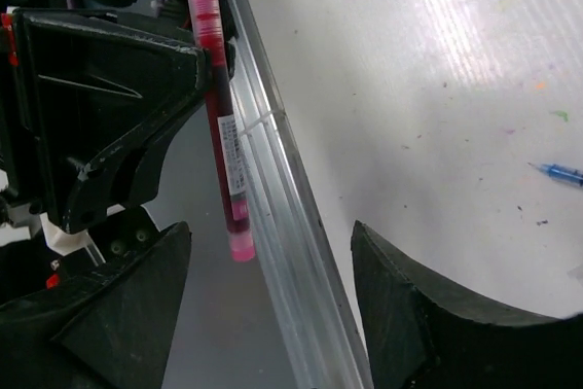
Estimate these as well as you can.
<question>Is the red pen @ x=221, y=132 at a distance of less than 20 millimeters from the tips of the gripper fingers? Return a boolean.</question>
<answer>False</answer>
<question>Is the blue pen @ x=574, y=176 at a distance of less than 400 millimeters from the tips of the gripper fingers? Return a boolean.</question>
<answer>True</answer>
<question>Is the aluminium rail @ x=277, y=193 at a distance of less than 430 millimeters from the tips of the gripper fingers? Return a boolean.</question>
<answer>True</answer>
